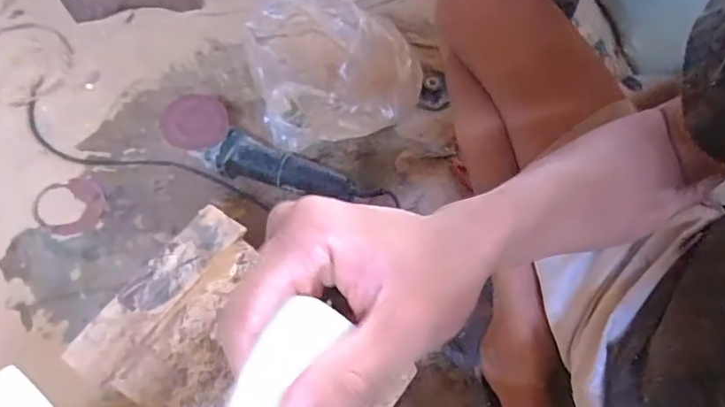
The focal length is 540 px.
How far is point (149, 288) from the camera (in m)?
0.621
